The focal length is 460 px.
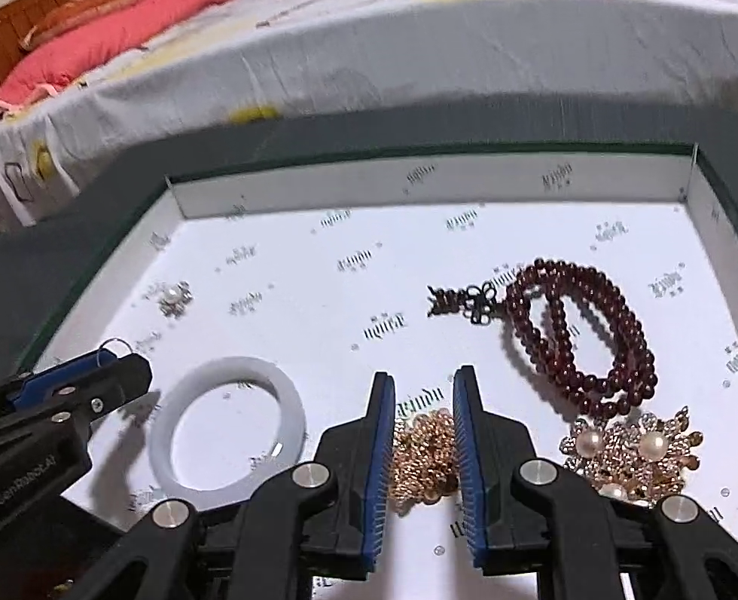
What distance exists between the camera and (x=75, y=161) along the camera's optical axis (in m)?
0.68

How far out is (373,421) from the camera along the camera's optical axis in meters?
0.10

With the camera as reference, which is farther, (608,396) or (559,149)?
(559,149)

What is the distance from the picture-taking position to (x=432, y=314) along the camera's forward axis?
0.20 meters

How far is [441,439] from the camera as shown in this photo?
5.84 inches

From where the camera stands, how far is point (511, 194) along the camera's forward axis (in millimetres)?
233

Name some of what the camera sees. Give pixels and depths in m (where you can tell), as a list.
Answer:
- gold pearl brooch (634, 455): 0.117 m
- tray walls (690, 176): 0.191 m
- bangle (235, 433)
- beads (577, 346): 0.165 m
- bed (495, 37): 0.377 m

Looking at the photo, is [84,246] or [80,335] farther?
[84,246]

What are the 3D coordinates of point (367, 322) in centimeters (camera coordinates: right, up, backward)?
(-0.1, -1.0, -20.1)

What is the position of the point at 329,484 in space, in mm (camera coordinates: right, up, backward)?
(-8, -33, -77)

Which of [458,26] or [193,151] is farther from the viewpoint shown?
[193,151]

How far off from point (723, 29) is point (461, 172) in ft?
1.10

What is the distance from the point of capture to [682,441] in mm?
111

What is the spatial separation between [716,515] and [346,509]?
0.393 ft

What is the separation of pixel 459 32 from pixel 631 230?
0.30m

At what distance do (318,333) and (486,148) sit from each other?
126 mm

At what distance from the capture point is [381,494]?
0.08 metres

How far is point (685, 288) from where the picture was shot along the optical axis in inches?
6.55
